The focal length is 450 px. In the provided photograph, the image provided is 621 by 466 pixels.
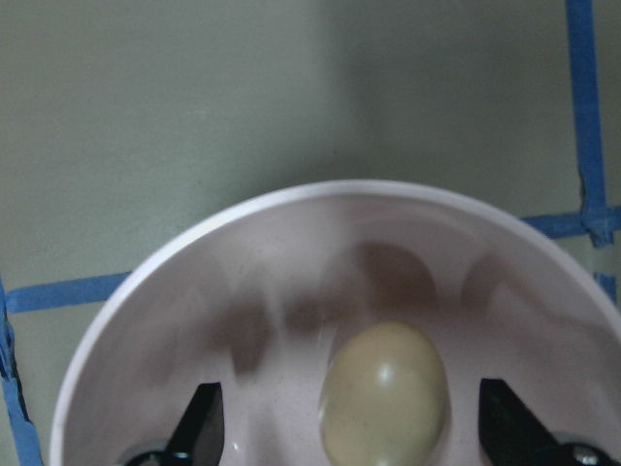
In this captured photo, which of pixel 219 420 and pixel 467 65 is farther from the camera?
pixel 467 65

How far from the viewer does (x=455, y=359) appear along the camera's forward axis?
16.6cm

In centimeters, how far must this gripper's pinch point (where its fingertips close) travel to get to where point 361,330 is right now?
2.4

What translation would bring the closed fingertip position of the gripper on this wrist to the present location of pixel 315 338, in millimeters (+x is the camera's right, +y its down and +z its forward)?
(-11, -18, 11)

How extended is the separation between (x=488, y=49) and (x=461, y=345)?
0.359ft

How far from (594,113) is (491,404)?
11.5 centimetres

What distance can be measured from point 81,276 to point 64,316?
0.059 ft

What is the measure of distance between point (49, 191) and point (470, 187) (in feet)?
0.524

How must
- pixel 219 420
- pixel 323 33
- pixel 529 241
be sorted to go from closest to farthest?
pixel 529 241, pixel 219 420, pixel 323 33

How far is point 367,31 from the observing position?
0.540 ft

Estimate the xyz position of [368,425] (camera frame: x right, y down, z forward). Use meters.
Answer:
(0.017, 0.060, 0.142)

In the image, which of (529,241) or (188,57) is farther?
(188,57)

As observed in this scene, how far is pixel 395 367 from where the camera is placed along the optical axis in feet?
0.470

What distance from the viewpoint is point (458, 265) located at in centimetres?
15.1

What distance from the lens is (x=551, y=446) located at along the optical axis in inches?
4.34

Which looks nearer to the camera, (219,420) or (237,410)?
(219,420)

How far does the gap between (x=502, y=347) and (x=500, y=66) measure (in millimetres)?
102

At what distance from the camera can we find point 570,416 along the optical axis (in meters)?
0.130

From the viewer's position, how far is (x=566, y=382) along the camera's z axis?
129 mm

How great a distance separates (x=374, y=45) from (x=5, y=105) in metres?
0.138

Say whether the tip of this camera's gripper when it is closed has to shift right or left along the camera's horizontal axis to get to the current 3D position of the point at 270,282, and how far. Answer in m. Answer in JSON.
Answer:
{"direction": "left", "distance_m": 0.028}

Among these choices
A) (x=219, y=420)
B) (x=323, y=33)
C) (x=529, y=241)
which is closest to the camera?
(x=529, y=241)

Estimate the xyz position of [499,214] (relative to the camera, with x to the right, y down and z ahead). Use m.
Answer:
(0.041, -0.005, 0.100)

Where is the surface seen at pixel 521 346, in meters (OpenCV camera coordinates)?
(0.066, 0.035, 0.143)

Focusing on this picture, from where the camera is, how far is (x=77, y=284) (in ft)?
0.574

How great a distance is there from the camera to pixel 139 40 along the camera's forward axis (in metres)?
0.164

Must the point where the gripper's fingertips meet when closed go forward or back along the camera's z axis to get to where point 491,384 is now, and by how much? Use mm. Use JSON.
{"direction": "back", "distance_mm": 19}
